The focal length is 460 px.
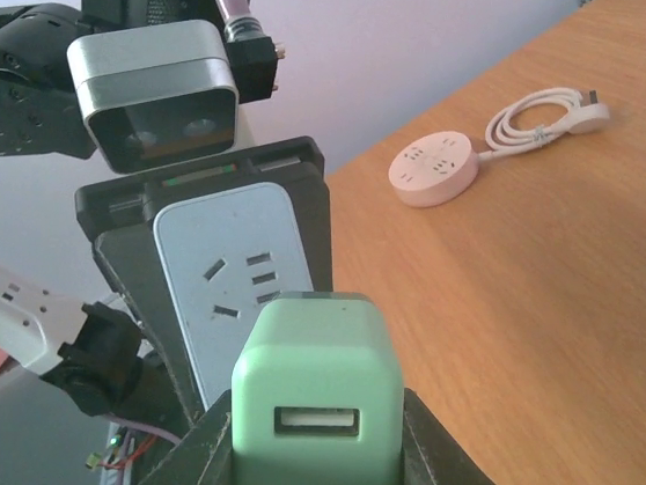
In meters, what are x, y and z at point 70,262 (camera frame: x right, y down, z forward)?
(-0.417, 0.032, 0.737)

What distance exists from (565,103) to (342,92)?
0.305 meters

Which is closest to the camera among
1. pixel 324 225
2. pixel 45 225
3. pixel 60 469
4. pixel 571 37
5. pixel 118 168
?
pixel 118 168

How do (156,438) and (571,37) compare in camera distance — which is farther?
(571,37)

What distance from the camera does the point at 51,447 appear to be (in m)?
0.578

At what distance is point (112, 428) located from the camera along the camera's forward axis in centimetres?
53.8

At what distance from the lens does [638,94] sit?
0.475 meters

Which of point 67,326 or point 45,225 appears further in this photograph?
point 45,225

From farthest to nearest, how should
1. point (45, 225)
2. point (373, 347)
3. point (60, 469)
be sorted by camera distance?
point (45, 225) > point (60, 469) > point (373, 347)

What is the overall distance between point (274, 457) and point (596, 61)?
627 mm

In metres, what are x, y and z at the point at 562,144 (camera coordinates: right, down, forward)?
(0.252, -0.104, 0.483)

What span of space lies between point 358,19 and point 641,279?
1.592 feet

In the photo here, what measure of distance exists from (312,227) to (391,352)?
0.094 meters

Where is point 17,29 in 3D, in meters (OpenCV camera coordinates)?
(-0.149, -0.104, 0.219)

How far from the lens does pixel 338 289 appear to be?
50.6 cm

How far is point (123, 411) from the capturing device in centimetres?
44.9

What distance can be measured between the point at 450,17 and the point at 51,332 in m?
0.645

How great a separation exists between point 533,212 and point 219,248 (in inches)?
14.94

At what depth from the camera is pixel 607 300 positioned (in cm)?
34.7

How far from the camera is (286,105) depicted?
2.222ft

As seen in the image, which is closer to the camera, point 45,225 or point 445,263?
point 445,263

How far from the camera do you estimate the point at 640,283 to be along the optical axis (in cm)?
34.3

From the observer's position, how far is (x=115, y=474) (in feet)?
1.585
